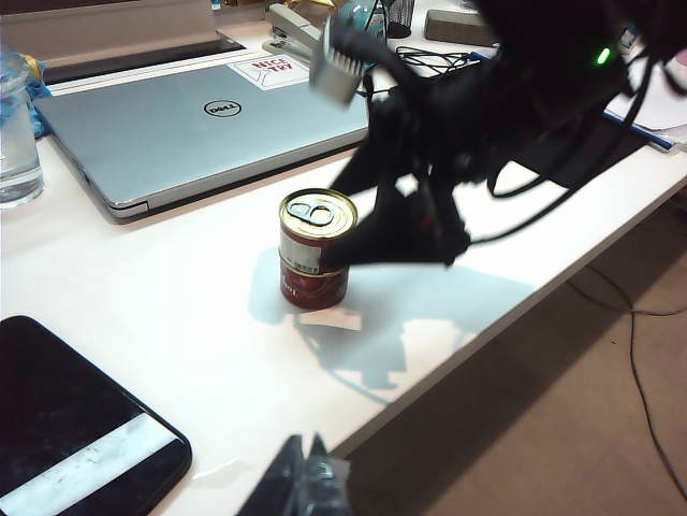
Query: Say the depth of the black phone at (64, 431). No need to be exact. Don't use digits.
Result: Two hundred sixty-nine millimetres
Query: Need to know if the surface at (236, 348) is further from the camera than the closed silver laptop at (184, 119). (Y/N)
Result: N
Query: Along the viewing direction, how far away is the surface at (380, 160)? No need to be exact. Don't use digits.
Result: Three hundred forty-five millimetres
